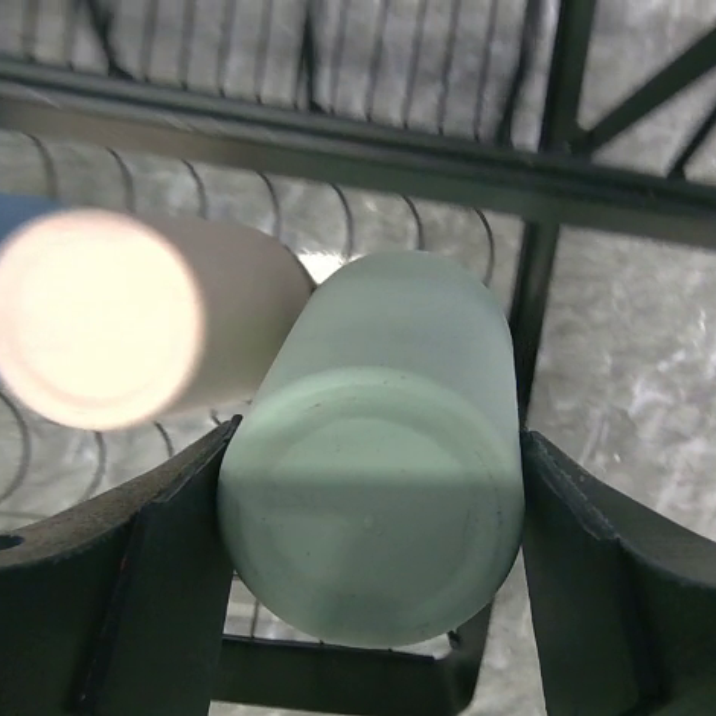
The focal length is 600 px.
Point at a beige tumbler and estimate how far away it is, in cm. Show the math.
Position in the image: (119, 320)
Opposite edges: (131, 424), (152, 218)
Span in the image = √((152 - 131)² + (424 - 218)²) = 207 px
Real span ≈ 5.6 cm
Depth = focal length · real span / span in the image = 600 · 5.6 / 207 = 16.2 cm
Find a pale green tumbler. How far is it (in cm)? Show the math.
Position in the image: (370, 503)
Opposite edges: (229, 450), (518, 450)
Span in the image = 518 - 229 = 289 px
Real span ≈ 5.5 cm
Depth = focal length · real span / span in the image = 600 · 5.5 / 289 = 11.4 cm
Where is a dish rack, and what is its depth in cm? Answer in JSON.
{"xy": [110, 84], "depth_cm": 6.7}
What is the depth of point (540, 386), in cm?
32.5
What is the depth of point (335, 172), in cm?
7.4
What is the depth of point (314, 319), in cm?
14.2
